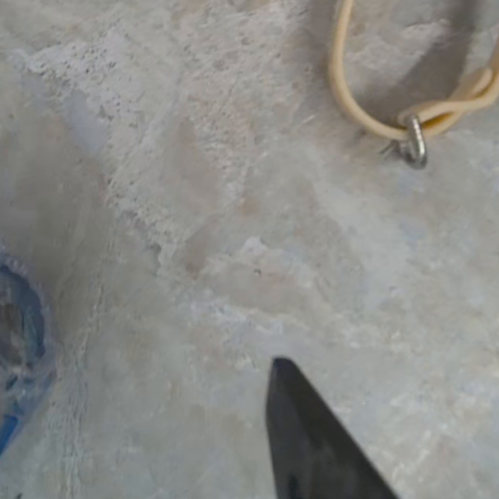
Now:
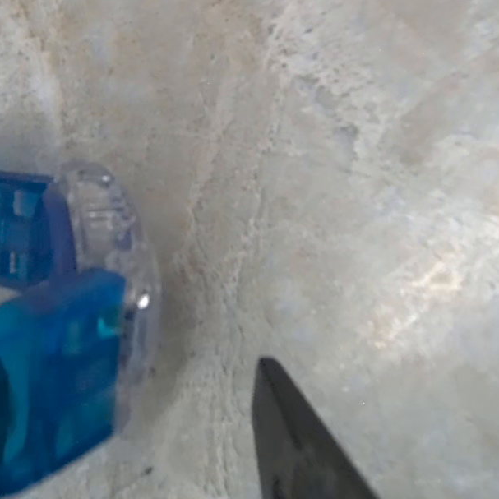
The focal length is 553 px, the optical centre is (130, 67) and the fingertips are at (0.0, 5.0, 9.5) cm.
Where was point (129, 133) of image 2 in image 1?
[21, 244]
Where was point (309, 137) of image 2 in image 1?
[131, 251]
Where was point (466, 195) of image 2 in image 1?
[225, 293]
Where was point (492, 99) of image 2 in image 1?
[238, 231]
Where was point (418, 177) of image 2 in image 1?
[196, 280]
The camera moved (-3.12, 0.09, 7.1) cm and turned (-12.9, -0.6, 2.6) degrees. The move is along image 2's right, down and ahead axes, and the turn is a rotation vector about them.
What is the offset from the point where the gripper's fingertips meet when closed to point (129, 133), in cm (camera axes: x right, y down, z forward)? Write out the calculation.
In image 1: (21, 244)
Lens distortion: small
With the camera's turn undone = (21, 244) rotated by (12.9, 0.6, -2.6) degrees = (37, 118)
Parallax in x = 37 - 129 = -92 px
Pixels from centre = 37 - 130 = -93 px
Depth = (focal length × move right - pixels from centre × move ahead) / parallax = (553 × (-3.12) - (-93) × 7.1) / (-92) = (-1725.36 - (-660.3)) / (-92) = -1065.06 / (-92) = 11.6 cm
Right of the camera = (x - centre x) × depth / focal length = (129 - 130) × 11.6 / 553 = 0.0 cm
Down from the camera = (y - centre y) × depth / focal length = (133 - 67) × 11.6 / 553 = 1.4 cm
Offset = (right, down, depth) - fingertips = (0.0, 1.4, 11.6) - (0.0, 5.0, 9.5) = (0.0, -3.6, 2.1) cm
Between the fingers? no
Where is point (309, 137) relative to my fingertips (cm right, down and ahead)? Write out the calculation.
In image 1: (131, 251)
Lens distortion: small
With the camera's turn undone = (131, 251) rotated by (12.9, 0.6, -2.6) degrees = (142, 120)
Parallax in x = 142 - 309 = -167 px
Pixels from centre = 142 - 130 = 12 px
Depth = (focal length × move right - pixels from centre × move ahead) / parallax = (553 × (-3.12) - 12 × 7.1) / (-167) = (-1725.36 - 85.2) / (-167) = -1810.56 / (-167) = 10.8 cm
Right of the camera = (x - centre x) × depth / focal length = (309 - 130) × 10.8 / 553 = 3.5 cm
Down from the camera = (y - centre y) × depth / focal length = (137 - 67) × 10.8 / 553 = 1.4 cm
Offset = (right, down, depth) - fingertips = (3.5, 1.4, 10.8) - (0.0, 5.0, 9.5) = (3.5, -3.6, 1.3) cm
Between the fingers? no
